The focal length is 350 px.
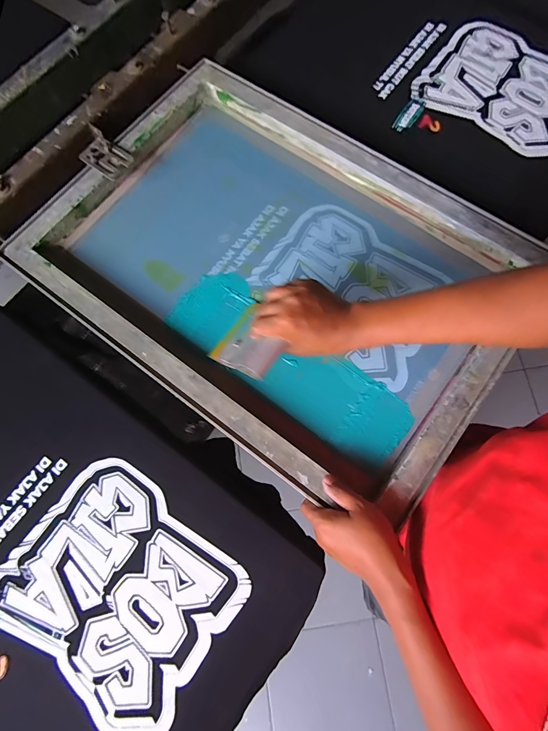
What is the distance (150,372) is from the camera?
46.5 cm

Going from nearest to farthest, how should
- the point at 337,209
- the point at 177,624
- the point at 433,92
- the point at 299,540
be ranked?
the point at 177,624 < the point at 299,540 < the point at 337,209 < the point at 433,92

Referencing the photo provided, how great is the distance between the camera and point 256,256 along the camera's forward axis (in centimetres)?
54.6

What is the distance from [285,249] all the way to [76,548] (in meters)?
0.495

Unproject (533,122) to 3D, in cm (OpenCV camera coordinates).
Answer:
(42.7, -39.6, 59.5)

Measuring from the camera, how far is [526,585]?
0.756 ft

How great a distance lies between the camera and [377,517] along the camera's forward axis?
14.47 inches

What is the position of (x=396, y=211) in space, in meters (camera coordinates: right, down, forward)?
(0.191, -0.236, 0.556)

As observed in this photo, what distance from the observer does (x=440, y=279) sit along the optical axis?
20.19 inches

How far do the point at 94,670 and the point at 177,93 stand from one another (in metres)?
0.833

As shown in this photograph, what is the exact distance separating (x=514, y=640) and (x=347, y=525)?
0.542ft

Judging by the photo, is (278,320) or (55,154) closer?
(278,320)

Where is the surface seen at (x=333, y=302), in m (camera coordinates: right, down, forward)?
(0.069, -0.070, 0.400)

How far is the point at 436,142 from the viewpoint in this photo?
1.976 ft

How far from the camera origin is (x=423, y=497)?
0.391 meters

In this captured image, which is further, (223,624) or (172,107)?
(172,107)

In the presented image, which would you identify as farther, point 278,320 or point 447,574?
point 278,320

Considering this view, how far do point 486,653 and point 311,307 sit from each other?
335mm

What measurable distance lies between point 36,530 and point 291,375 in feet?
1.252

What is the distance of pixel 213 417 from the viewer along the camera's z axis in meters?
0.442

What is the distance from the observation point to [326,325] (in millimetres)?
386

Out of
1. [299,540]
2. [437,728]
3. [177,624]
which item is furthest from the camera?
[299,540]
